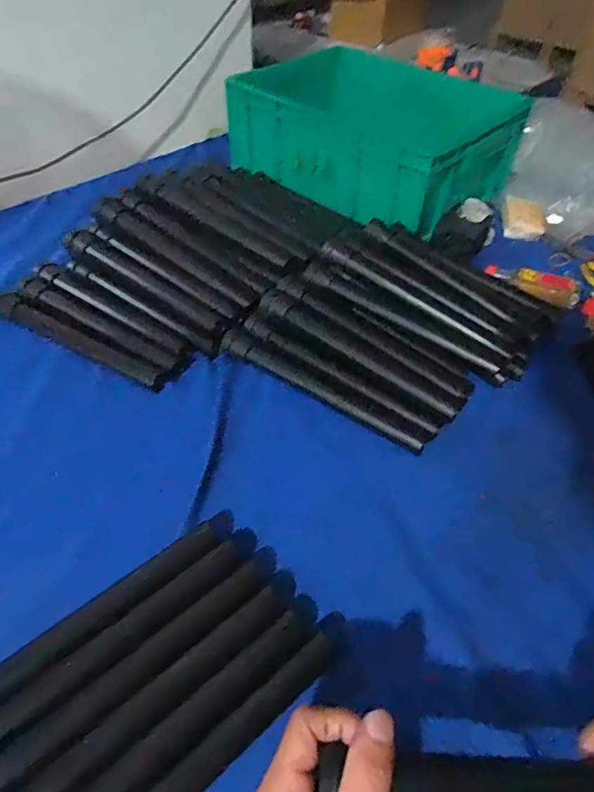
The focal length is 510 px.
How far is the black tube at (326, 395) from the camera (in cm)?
54.9
